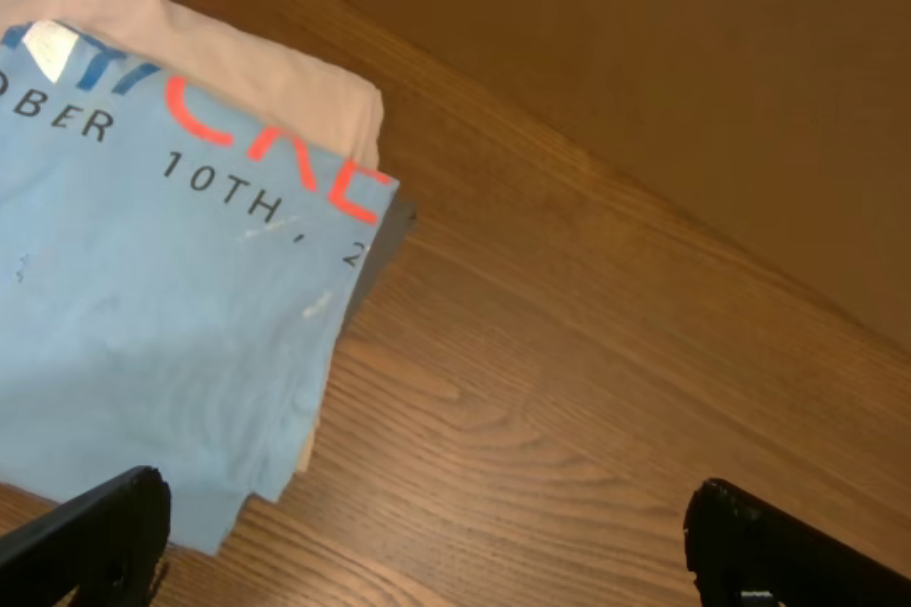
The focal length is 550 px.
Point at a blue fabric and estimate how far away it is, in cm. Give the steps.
Location: (117, 312)
Endpoints: (41, 495), (166, 106)
Size in the image = sqrt((166 - 41)**2 + (495 - 106)**2) = 409 px
Actual size ~ 19.9 cm
Depth = focal length * actual size / size in the image = 550 * 19.9 / 409 = 26.8 cm
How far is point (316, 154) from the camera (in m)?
0.302
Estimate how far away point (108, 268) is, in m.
0.265
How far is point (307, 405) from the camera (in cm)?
29.0
